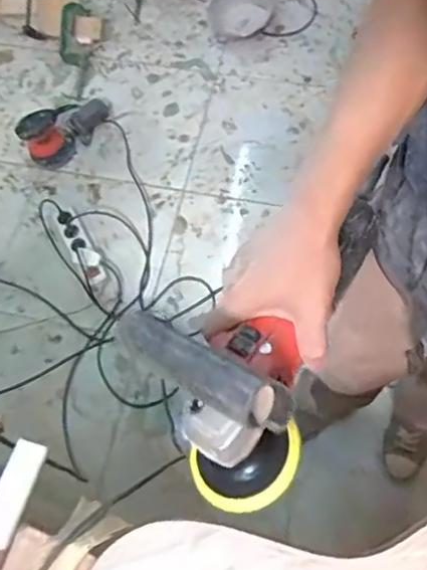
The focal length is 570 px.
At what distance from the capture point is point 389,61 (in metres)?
0.40

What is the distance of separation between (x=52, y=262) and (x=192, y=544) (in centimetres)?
97.4

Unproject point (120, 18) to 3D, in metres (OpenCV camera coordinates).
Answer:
(-0.274, -0.778, 1.599)

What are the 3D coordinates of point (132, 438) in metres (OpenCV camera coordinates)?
(-0.159, 0.300, 1.223)

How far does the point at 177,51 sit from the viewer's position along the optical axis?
62.11 inches

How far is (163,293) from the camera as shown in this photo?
4.544 ft

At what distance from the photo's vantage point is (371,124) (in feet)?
1.35

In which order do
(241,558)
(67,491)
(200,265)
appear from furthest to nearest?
(200,265), (67,491), (241,558)

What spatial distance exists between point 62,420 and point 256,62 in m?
1.04

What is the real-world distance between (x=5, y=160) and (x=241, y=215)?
24.37 inches

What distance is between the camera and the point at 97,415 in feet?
4.20

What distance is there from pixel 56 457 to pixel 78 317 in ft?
0.98

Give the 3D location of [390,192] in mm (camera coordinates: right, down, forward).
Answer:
(159, -84, 497)

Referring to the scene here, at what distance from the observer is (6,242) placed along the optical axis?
1.43m

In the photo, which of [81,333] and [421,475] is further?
[81,333]

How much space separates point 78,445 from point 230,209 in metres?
0.63

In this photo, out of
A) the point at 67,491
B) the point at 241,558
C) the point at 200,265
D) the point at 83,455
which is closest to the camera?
the point at 241,558

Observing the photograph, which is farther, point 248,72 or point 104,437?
point 248,72

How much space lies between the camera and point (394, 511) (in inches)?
46.73

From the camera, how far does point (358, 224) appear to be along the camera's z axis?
488mm

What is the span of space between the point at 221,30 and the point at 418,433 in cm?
117.6

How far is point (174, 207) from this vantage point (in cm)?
143.6

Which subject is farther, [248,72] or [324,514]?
[248,72]
